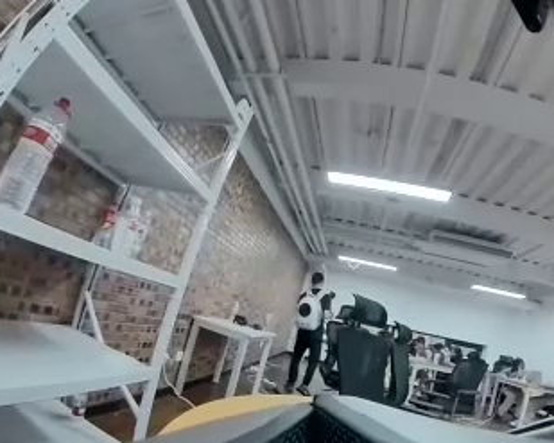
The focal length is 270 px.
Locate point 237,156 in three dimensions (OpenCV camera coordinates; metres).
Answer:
(-0.361, -0.591, 2.500)

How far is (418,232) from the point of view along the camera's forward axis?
389.7 centimetres

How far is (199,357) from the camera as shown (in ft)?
7.63

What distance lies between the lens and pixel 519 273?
323.5 cm

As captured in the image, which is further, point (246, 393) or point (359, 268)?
point (359, 268)

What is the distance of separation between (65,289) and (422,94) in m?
2.28

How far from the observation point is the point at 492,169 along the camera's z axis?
225.5cm

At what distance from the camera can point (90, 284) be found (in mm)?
1248

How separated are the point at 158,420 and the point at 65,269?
1.20 m

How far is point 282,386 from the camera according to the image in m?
2.98

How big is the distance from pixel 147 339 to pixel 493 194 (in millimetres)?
3678

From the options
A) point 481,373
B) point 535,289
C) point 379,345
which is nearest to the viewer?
point 379,345

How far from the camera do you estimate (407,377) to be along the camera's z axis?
1.65m

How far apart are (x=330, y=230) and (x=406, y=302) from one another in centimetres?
172.6

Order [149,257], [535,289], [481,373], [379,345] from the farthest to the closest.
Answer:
[535,289] → [481,373] → [149,257] → [379,345]

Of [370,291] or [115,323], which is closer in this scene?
[115,323]

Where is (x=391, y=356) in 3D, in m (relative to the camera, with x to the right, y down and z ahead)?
(0.794, 0.926, 1.618)

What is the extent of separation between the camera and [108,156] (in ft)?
3.64

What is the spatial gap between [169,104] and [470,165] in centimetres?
266.8

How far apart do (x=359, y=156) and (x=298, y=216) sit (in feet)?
4.37

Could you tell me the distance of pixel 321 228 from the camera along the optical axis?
446.3 cm

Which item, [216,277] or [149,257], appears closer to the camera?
[149,257]

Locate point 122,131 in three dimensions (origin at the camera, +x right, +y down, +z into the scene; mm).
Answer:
(-499, -301, 839)
